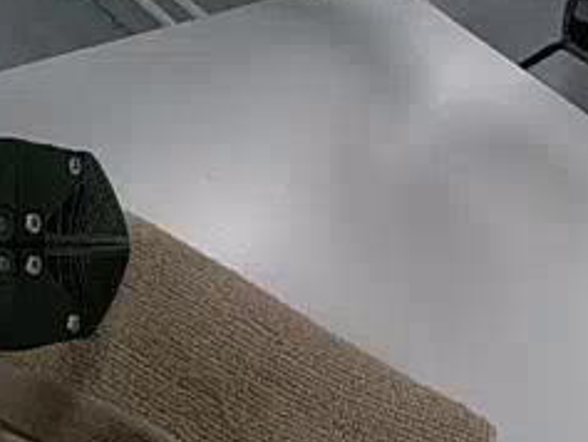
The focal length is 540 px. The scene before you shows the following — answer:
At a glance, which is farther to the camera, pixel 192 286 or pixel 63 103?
pixel 63 103

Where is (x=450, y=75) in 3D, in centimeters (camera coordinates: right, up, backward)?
(12.3, 11.4, -42.2)

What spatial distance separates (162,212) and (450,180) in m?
0.18

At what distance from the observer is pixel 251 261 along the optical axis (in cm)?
25.1

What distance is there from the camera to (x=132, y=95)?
30.0cm

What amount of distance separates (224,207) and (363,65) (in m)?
0.18

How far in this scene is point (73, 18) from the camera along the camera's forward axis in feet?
5.42

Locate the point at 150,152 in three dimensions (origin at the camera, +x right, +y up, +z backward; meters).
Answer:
(-0.073, 0.034, -0.277)

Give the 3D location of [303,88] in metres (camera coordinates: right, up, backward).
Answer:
(0.007, 0.086, -0.352)

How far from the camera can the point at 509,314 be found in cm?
27.6

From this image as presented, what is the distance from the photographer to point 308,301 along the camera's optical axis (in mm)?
245

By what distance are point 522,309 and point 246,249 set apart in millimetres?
150

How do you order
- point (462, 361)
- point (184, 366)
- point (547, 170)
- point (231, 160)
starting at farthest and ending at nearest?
1. point (547, 170)
2. point (231, 160)
3. point (462, 361)
4. point (184, 366)

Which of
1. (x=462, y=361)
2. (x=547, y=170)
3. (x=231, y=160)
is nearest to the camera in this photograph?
(x=462, y=361)

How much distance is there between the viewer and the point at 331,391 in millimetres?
197

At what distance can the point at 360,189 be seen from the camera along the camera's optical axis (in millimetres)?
305

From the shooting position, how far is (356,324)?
24.5 cm

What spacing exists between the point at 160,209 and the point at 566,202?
26.8 centimetres

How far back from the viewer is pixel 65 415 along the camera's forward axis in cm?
18.1

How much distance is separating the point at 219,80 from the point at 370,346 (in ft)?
0.61

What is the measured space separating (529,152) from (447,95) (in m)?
0.07

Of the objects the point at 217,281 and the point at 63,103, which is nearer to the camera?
the point at 217,281

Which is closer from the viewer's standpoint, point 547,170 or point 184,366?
point 184,366
